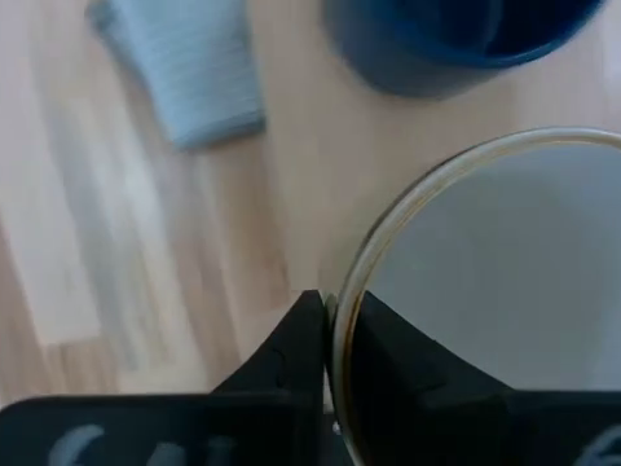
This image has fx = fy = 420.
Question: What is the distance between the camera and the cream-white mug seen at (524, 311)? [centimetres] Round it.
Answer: The cream-white mug seen at (524, 311) sits about 12 cm away.

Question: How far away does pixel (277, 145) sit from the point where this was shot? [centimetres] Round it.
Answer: Approximately 23 cm.

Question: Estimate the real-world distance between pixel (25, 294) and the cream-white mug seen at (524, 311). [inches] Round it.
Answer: 11 in

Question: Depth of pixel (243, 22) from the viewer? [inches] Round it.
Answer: Its depth is about 9 in.

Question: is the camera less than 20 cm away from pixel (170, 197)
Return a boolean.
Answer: false

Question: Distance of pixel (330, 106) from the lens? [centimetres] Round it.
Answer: It's 23 cm away.

